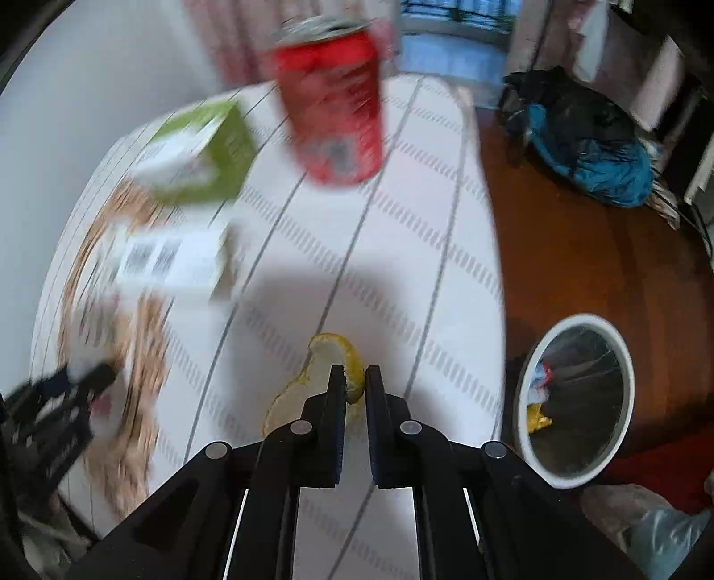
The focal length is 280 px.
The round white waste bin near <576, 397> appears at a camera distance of 15 in.
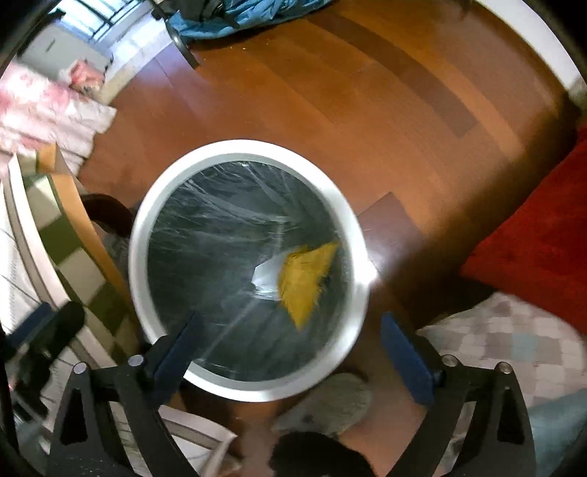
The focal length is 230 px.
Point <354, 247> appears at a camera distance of 6 in.
